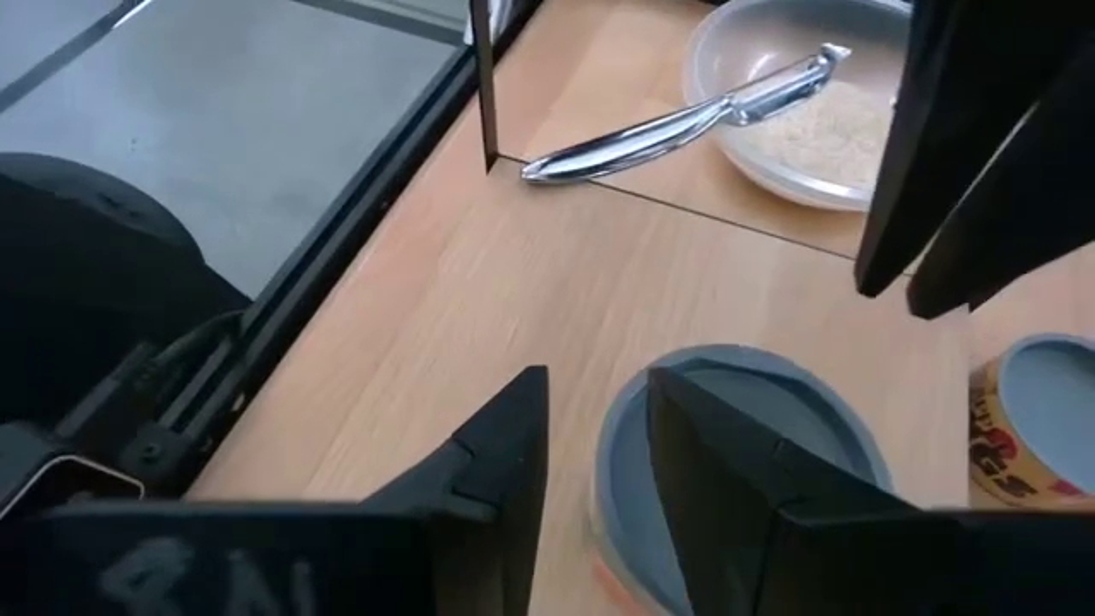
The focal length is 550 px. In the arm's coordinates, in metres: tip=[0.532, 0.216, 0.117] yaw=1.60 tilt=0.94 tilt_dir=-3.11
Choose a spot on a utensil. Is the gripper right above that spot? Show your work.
Utensil: pixel (774, 93)
Going straight down, the gripper lands at: (581, 500)
Offset right in the picture ≈ 0.094 m
Offset up in the picture ≈ 0.179 m
Picture right, in the arm's axes = (cos(yaw), sin(yaw)) = (cos(1.60), sin(1.60)) = (-0.029, 1.000)
Picture up, in the arm's axes = (-sin(yaw), cos(yaw)) = (-1.000, -0.029)
Move = offset right · picture right + offset up · picture up = 0.094 · (-0.029, 1.000) + 0.179 · (-1.000, -0.029) = (-0.182, 0.089) m
New position = tip + move = (0.532, 0.216) + (-0.182, 0.089) = (0.350, 0.305) m
Length of the move = √((-0.182)² + 0.089²) = 0.203 m
Lined up (within 0.02 m)? 0.203 ≥ 0.02, so no
